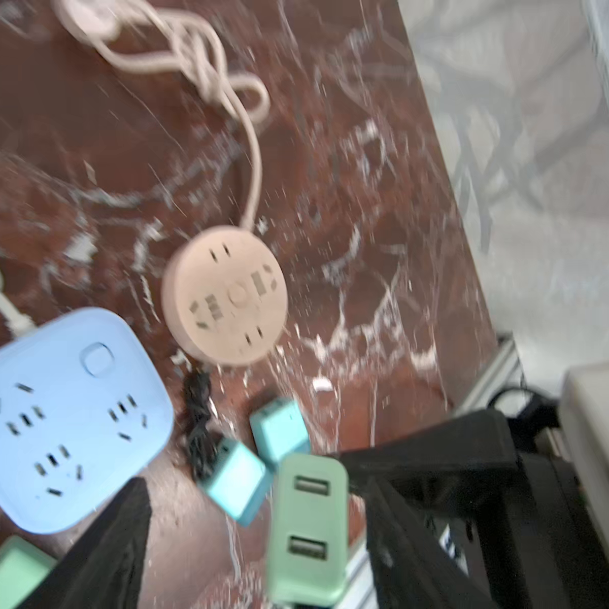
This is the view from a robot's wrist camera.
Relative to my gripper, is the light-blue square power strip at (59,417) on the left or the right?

Left.

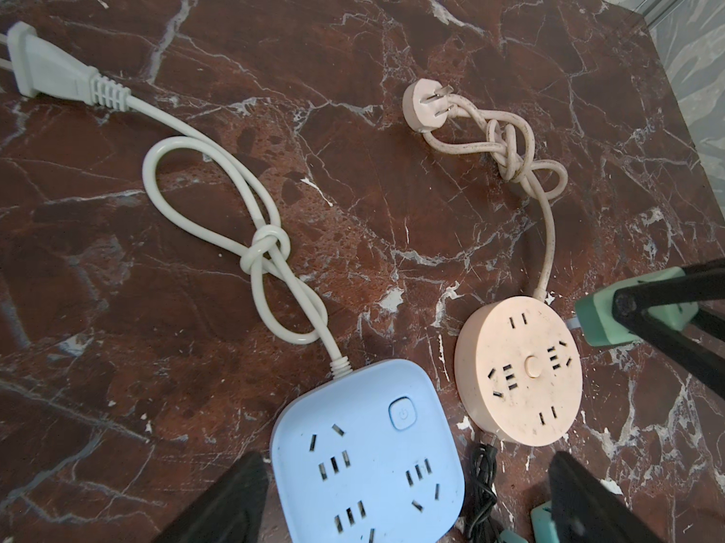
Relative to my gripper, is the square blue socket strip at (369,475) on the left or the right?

Left.

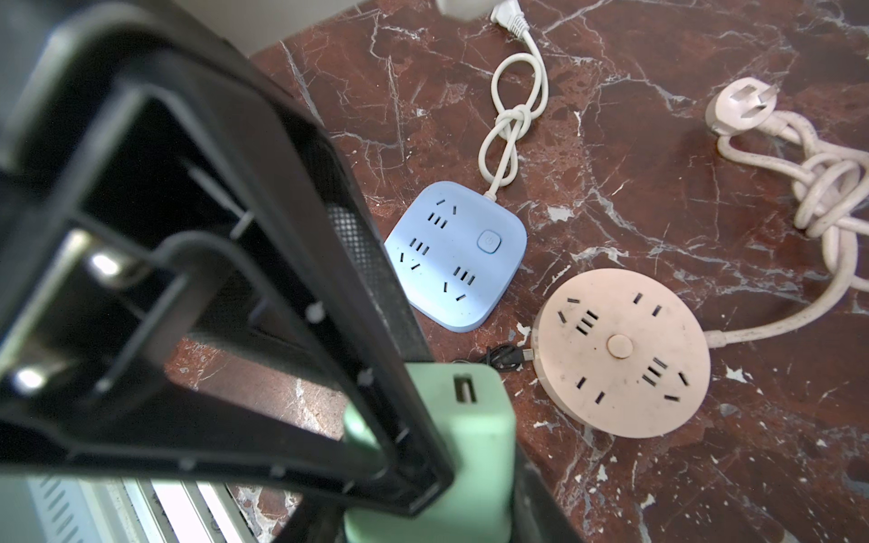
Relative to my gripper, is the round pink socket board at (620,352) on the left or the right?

Right.

